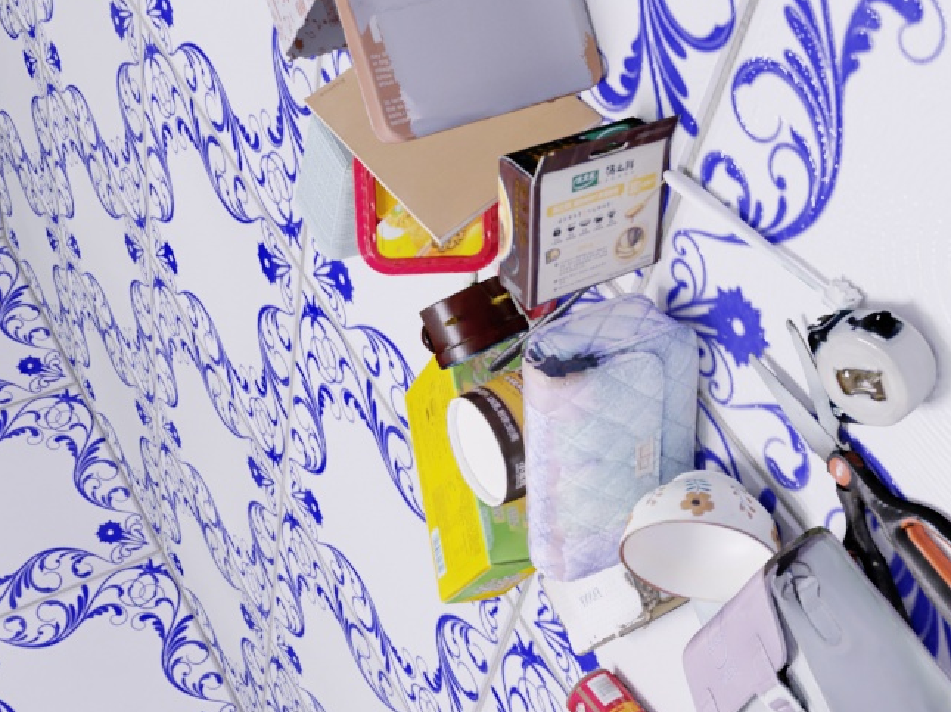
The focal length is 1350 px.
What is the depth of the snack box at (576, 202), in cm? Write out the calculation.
Edges: (676, 117), (522, 309)
True size across the view ≈ 16.7 cm
Size in the image = √((676 - 522)² + (309 - 117)²) = 246 px
Distance from the camera = focal length · true size / size in the image = 1350 · 16.7 / 246 = 91.6 cm
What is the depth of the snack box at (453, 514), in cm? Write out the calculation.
Edges: (433, 359), (476, 602)
True size across the view ≈ 22.1 cm
Size in the image = √((476 - 433)² + (602 - 359)²) = 247 px
Distance from the camera = focal length · true size / size in the image = 1350 · 22.1 / 247 = 120.8 cm
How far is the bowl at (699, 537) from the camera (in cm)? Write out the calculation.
Edges: (645, 582), (743, 485)
True size across the view ≈ 9.7 cm
Size in the image = √((743 - 645)² + (582 - 485)²) = 138 px
Distance from the camera = focal length · true size / size in the image = 1350 · 9.7 / 138 = 94.9 cm
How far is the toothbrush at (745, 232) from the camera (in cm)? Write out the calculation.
Edges: (664, 176), (858, 306)
True size across the view ≈ 14.7 cm
Size in the image = √((858 - 664)² + (306 - 176)²) = 234 px
Distance from the camera = focal length · true size / size in the image = 1350 · 14.7 / 234 = 84.8 cm
